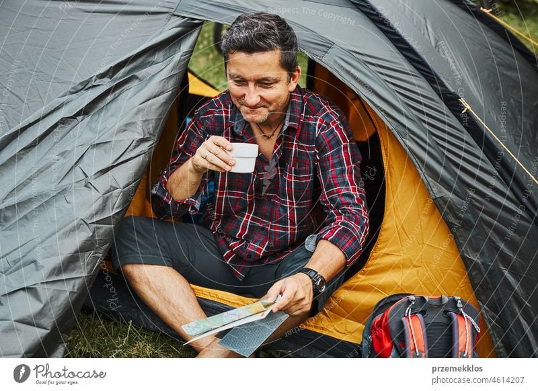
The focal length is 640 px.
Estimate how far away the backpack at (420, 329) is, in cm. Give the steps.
Edges: (363, 328), (480, 328)
Physical size ≈ 32.6 cm
Apparent size = 480 - 363 = 117 px
Depth = focal length × physical size / apparent size = 640 × 32.6 / 117 = 178.3 cm
